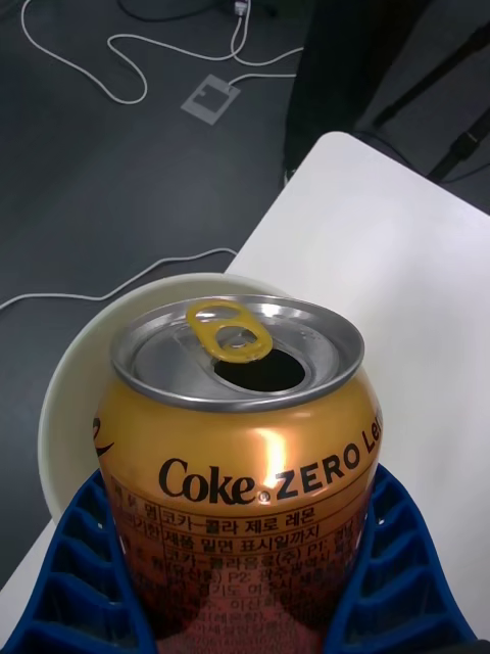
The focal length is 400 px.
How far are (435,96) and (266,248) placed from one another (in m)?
1.75

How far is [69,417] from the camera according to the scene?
0.26 metres

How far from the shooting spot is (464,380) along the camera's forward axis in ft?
1.82

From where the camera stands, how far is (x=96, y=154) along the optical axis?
60.03 inches

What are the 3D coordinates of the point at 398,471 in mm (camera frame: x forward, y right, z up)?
(501, 195, -179)

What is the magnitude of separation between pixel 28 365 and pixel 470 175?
1826mm

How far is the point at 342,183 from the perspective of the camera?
63.9 cm

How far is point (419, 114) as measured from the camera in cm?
175.5

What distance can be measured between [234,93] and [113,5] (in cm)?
75.0

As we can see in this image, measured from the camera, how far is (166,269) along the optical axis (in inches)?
54.57

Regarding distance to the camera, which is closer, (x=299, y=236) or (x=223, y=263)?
(x=299, y=236)

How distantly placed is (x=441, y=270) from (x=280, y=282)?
0.26m

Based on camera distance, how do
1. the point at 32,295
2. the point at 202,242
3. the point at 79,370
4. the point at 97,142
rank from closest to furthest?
the point at 79,370 < the point at 32,295 < the point at 202,242 < the point at 97,142

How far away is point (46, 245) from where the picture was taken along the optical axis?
1.37 m

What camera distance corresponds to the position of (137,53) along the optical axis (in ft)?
5.70

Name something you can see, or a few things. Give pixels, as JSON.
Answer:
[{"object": "can", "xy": [240, 459]}]

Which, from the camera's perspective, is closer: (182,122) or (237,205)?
(237,205)

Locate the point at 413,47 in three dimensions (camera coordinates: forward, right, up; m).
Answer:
(1.887, 0.810, 1.338)
